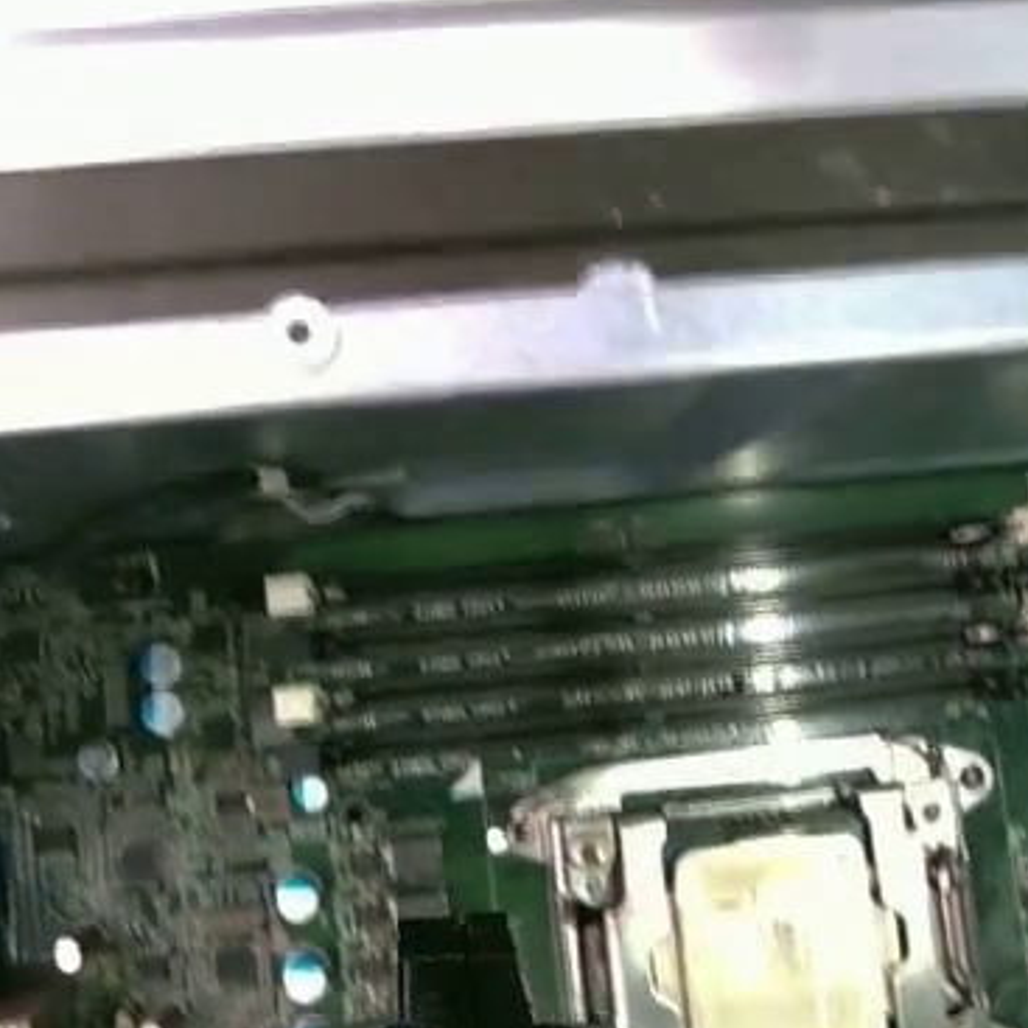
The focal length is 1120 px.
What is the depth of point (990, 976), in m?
0.223
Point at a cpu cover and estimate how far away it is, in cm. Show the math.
Position in the image: (732, 771)
Edges: (559, 963), (974, 913)
Size in the image = sqrt((974 - 559)^2 + (963 - 913)^2) = 418 px
True size ≈ 8.3 cm
Depth = focal length * true size / size in the image = 1120 * 8.3 / 418 = 22.2 cm
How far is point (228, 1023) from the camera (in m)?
0.214
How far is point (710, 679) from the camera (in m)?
0.225
